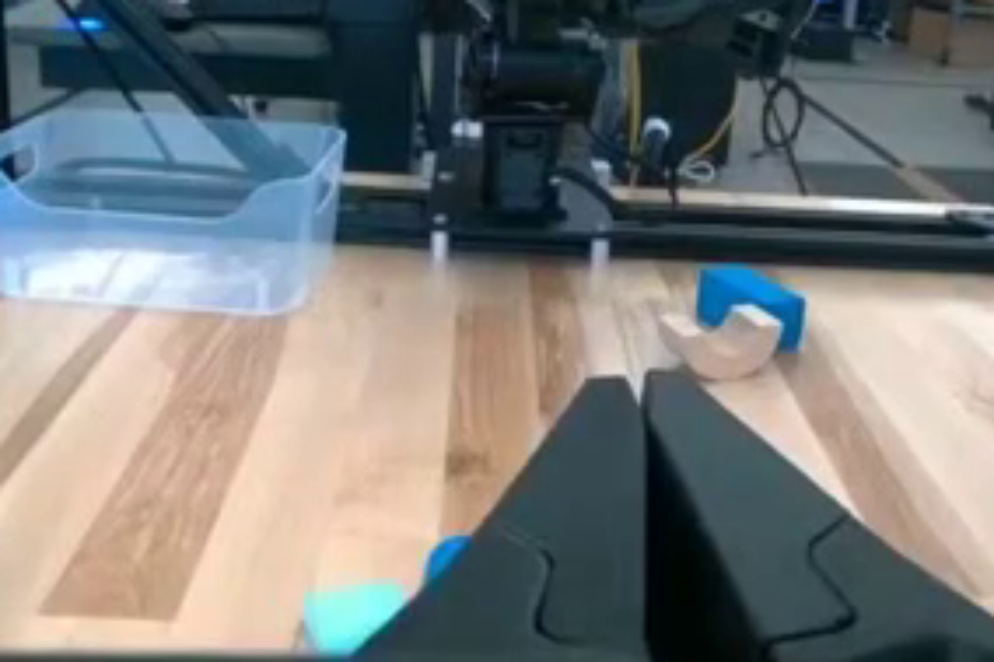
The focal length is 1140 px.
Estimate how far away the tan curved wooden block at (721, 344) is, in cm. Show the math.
Real size: about 5.7 cm
Opposite edges: (672, 350), (780, 338)
Apparent size = sqrt((780 - 672)^2 + (350 - 338)^2) = 109 px
Depth = focal length * real size / apparent size = 1140 * 5.7 / 109 = 59.6 cm
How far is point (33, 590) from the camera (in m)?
0.391
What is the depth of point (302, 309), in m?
0.638
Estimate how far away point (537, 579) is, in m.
0.066
